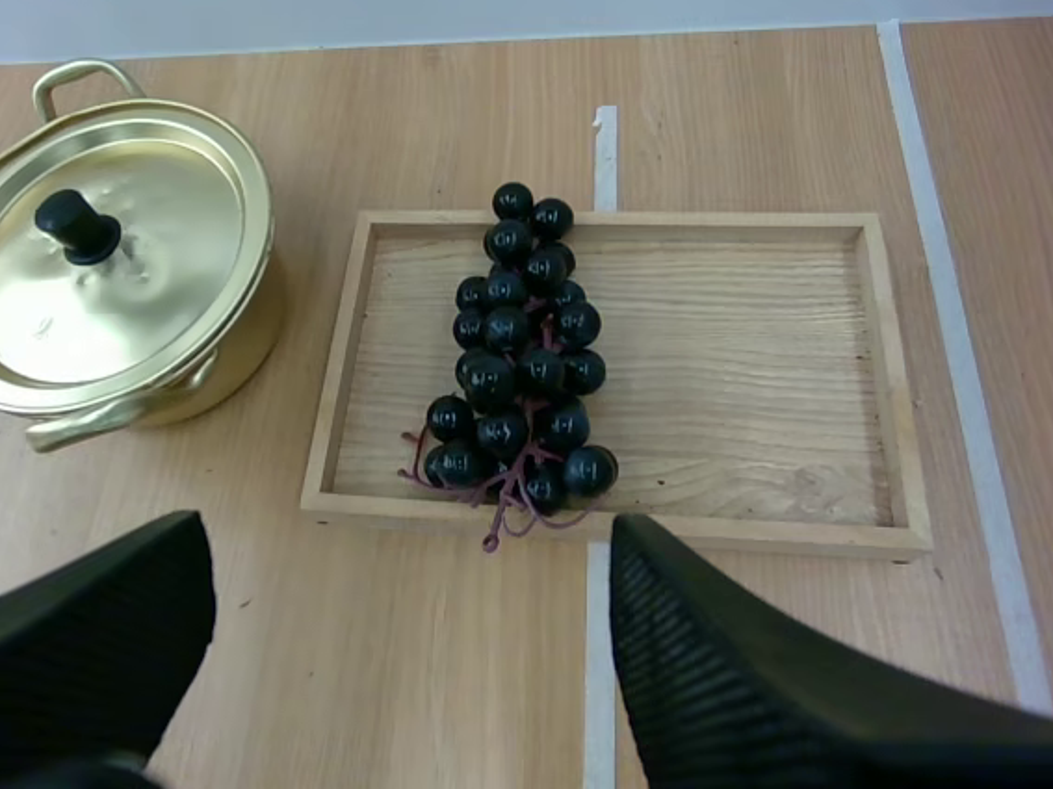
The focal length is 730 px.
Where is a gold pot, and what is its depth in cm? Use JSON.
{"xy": [101, 288], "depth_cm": 32.0}
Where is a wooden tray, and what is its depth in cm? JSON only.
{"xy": [753, 407], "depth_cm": 32.7}
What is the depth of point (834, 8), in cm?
41.8
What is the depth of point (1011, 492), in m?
0.31
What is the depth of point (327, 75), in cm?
46.3
